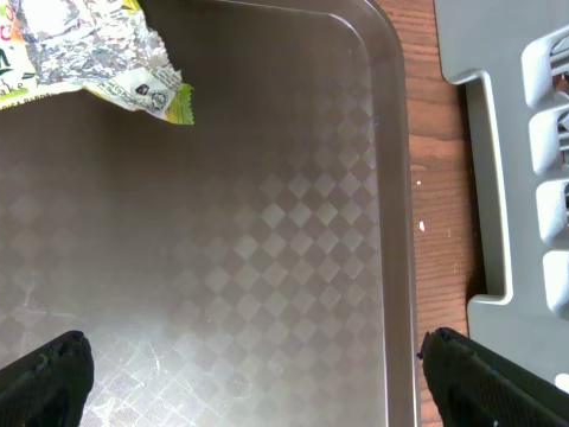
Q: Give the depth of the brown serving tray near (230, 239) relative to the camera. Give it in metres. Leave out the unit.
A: 0.223
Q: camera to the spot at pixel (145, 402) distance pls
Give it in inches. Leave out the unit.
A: 8.0
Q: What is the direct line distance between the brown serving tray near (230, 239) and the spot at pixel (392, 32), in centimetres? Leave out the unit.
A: 16.6
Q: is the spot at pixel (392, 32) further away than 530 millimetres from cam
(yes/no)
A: No
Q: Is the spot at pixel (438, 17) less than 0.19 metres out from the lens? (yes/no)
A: No
